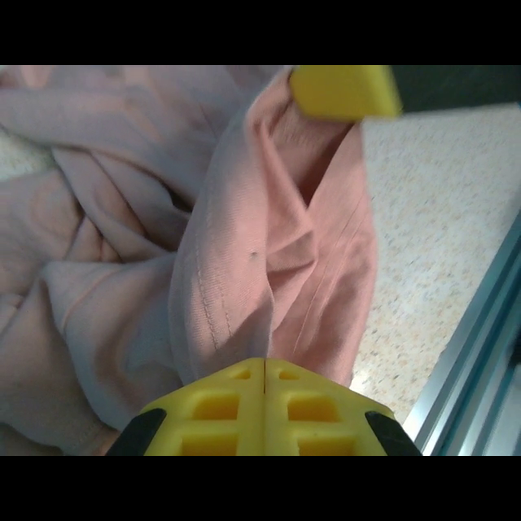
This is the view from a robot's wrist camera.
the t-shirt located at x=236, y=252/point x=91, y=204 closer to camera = The t-shirt located at x=236, y=252.
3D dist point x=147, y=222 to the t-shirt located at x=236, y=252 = 11.0 cm.
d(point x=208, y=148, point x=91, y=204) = 9.0 cm.
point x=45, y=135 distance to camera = 19.6 cm.
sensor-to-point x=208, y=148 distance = 22.8 cm.
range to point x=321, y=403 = 7.1 cm.
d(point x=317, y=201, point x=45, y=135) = 17.9 cm.
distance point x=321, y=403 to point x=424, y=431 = 21.4 cm.
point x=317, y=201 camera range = 13.1 cm.
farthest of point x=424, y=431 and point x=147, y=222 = Point x=424, y=431.
